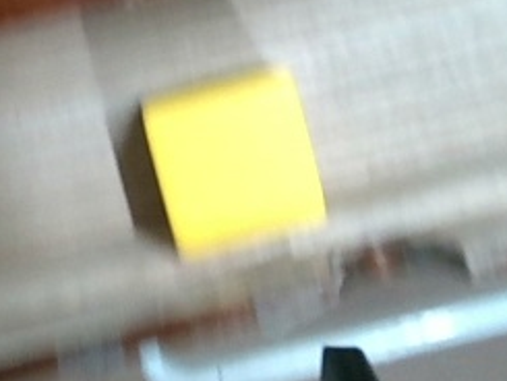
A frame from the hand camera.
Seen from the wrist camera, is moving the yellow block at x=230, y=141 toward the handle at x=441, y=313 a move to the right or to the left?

right

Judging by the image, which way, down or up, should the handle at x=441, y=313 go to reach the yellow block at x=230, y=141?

up

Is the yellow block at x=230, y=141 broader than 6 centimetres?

No

